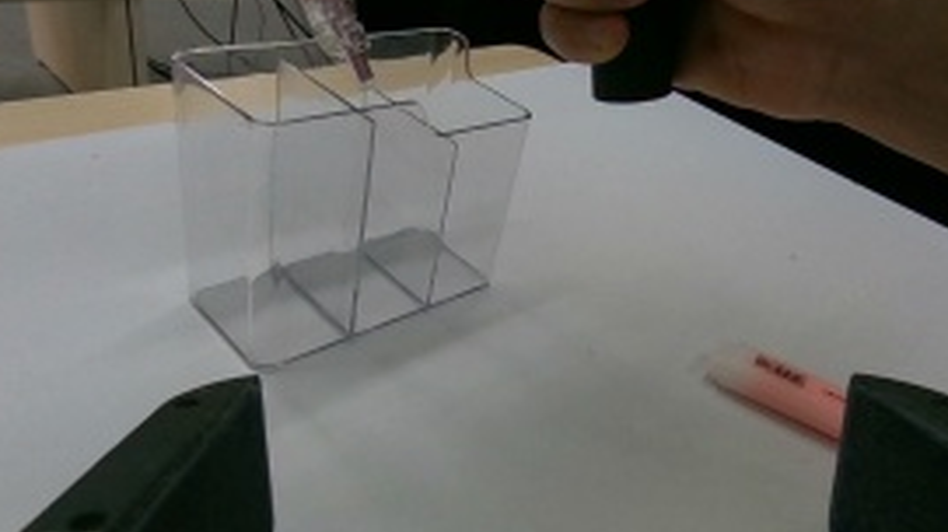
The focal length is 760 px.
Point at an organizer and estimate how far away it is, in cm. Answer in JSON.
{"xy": [348, 180], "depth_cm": 26.0}
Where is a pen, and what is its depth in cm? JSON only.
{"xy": [341, 36], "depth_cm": 23.0}
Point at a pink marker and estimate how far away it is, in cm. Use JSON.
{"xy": [746, 372], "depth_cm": 32.9}
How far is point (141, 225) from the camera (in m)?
0.348
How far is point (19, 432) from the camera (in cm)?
24.5
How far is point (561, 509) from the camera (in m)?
0.266
